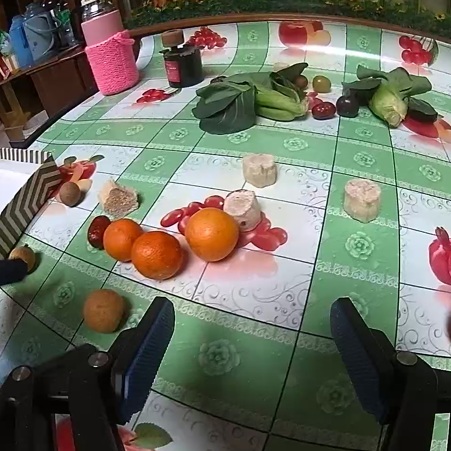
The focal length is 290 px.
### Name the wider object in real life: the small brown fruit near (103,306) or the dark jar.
the dark jar

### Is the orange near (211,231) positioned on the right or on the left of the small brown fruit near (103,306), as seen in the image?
right

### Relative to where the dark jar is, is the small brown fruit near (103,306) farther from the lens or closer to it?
closer

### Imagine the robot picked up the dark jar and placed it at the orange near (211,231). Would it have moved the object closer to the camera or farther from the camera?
closer

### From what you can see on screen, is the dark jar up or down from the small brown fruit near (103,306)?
up

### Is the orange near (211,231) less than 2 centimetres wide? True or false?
false

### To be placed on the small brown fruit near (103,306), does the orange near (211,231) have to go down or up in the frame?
down

